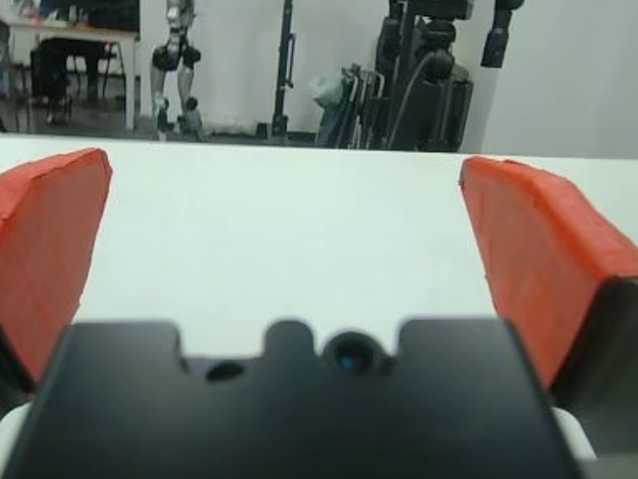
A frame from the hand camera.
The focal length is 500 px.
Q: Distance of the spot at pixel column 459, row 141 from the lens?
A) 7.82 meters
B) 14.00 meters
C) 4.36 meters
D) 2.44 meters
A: D) 2.44 meters
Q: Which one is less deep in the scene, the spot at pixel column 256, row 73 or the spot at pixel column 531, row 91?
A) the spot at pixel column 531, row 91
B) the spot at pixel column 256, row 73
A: A) the spot at pixel column 531, row 91
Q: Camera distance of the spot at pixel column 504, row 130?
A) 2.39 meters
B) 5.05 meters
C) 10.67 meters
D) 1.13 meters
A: A) 2.39 meters
